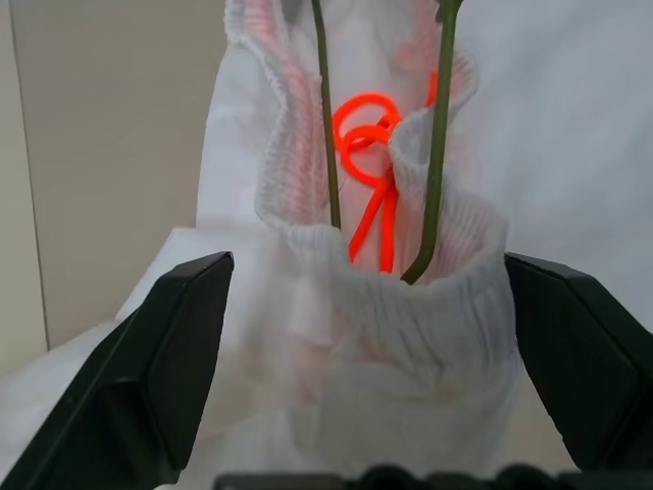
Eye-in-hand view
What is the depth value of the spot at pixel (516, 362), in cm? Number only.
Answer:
9.1
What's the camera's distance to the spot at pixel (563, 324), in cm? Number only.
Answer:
7.5
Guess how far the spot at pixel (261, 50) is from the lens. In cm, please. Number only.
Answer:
15.4
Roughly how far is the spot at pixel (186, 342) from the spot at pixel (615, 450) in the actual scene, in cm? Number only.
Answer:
7.4
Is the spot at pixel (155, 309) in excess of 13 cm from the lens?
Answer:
No.
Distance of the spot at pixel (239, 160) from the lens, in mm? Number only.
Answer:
175
